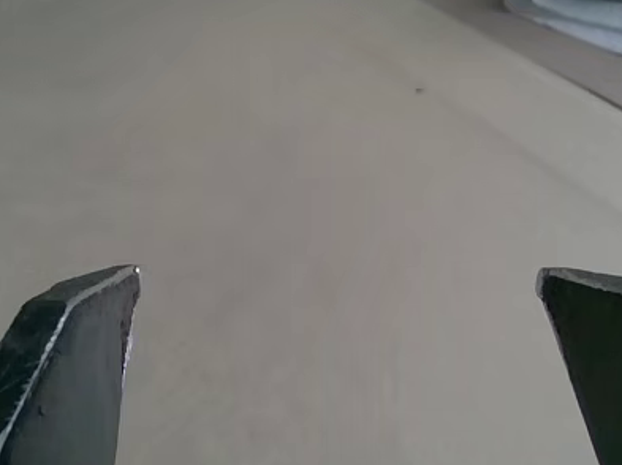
1. Tell which is farther away: the spot at pixel (173, 158) or the spot at pixel (603, 328).
The spot at pixel (173, 158) is the farther one.
2. What is the true 3D distance from the spot at pixel (173, 158) to the spot at pixel (311, 312), in inches? A rough figure will do.
I get 4in.
3. Taking the spot at pixel (311, 312) as the closer one, how much farther is the spot at pixel (466, 120), in inches? A rough figure will do.
That's about 2in.
4. Let me check the distance from the spot at pixel (341, 182) to the spot at pixel (379, 114). I need it in inches. A rough figure will do.
Around 2in.
5. How far apart are the spot at pixel (466, 120) and the spot at pixel (605, 362) in real space, point to point, in inches? A rough figure will do.
Just about 8in.
